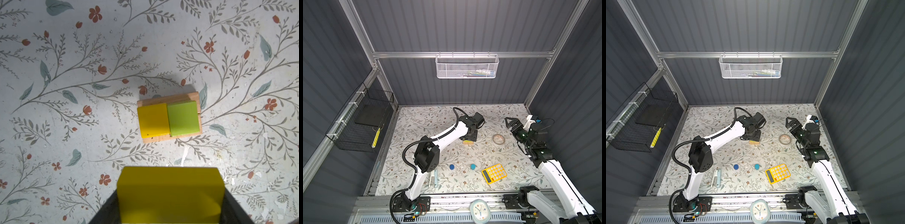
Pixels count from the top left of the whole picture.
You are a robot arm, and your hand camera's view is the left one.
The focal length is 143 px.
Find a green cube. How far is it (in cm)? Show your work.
Location: (183, 118)
Opposite edges: (181, 103), (185, 134)
Apparent span = sqrt((185 - 181)**2 + (134 - 103)**2) = 31 px
Real span ~ 3.0 cm
Distance = focal length * real span / apparent span = 143 * 3.0 / 31 = 13.8 cm
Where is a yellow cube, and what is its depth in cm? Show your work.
Location: (153, 120)
Opposite edges: (139, 124), (169, 119)
Apparent span = sqrt((169 - 139)**2 + (124 - 119)**2) = 30 px
Real span ~ 3.0 cm
Distance = focal length * real span / apparent span = 143 * 3.0 / 30 = 14.3 cm
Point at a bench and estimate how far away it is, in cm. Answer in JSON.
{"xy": [54, 116], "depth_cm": 18.9}
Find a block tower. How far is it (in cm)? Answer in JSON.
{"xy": [169, 118], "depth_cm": 14.4}
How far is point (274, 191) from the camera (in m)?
0.204
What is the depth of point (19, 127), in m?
0.191
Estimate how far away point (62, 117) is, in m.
0.189
